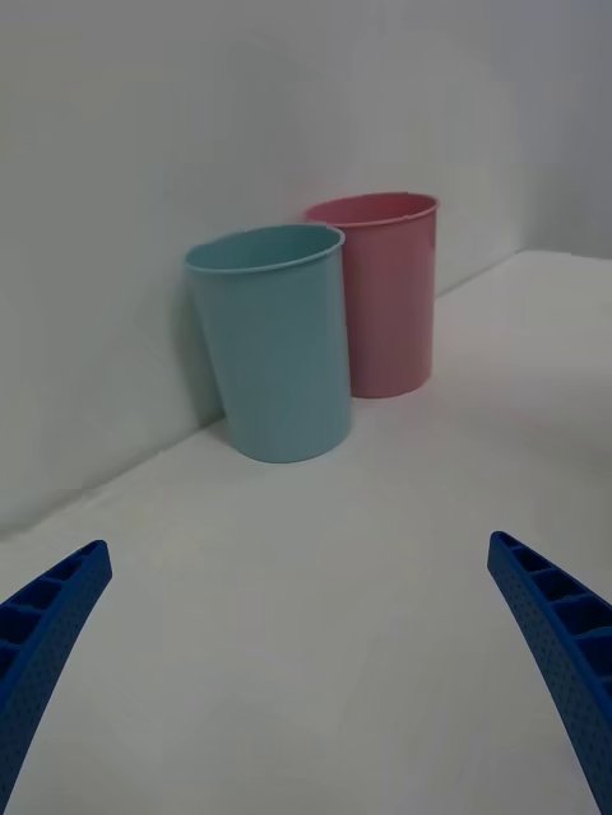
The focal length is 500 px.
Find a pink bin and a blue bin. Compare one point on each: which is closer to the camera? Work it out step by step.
Pink bin: at (388, 299), depth ≈ 58.1 cm
Blue bin: at (278, 352), depth ≈ 48.8 cm
Comparison: 48.8 < 58.1
Closer to the camera: blue bin
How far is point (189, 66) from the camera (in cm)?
48.0
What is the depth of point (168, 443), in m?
0.62
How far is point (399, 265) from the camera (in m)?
0.56
